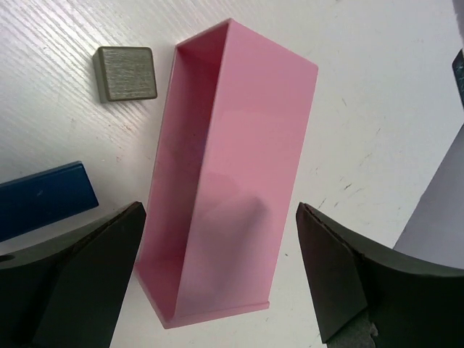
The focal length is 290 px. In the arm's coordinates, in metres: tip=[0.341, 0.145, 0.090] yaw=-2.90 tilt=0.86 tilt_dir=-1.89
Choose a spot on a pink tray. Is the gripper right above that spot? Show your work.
Pink tray: at (239, 167)
Spot straight below the gripper: (214, 206)
Offset right in the picture ~ 0.016 m
Offset up in the picture ~ 0.021 m
Picture right, in the arm's axes = (cos(yaw), sin(yaw)) = (cos(-2.90), sin(-2.90)) = (-0.971, -0.239)
Picture up, in the arm's axes = (-sin(yaw), cos(yaw)) = (0.239, -0.971)
Move = offset right * picture right + offset up * picture up = 0.016 * (-0.971, -0.239) + 0.021 * (0.239, -0.971) = (-0.011, -0.024) m
Target = tip + move = (0.341, 0.145) + (-0.011, -0.024) = (0.330, 0.121) m
Distance to move = sqrt((-0.011)**2 + (-0.024)**2) = 0.026 m
Lined up (within 0.02 m)? 0.026 >= 0.02, so no
